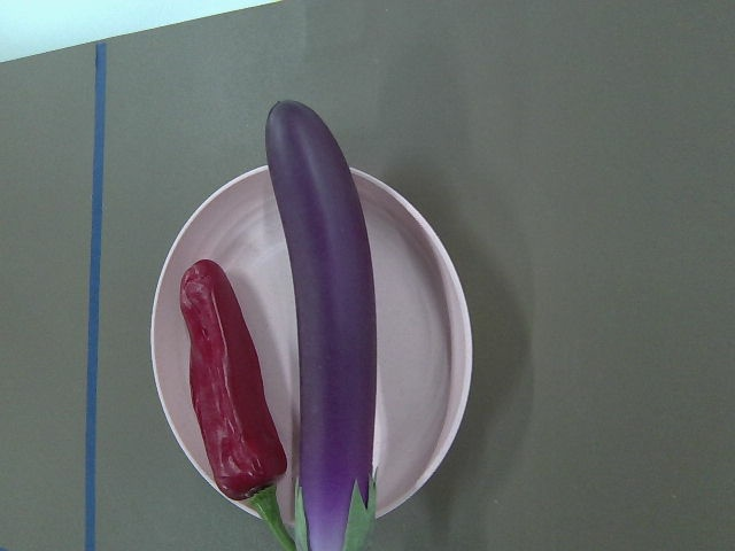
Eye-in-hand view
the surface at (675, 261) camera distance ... 28 cm
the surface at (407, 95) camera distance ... 32 cm
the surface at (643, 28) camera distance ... 29 cm
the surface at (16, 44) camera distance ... 43 cm
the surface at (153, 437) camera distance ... 38 cm
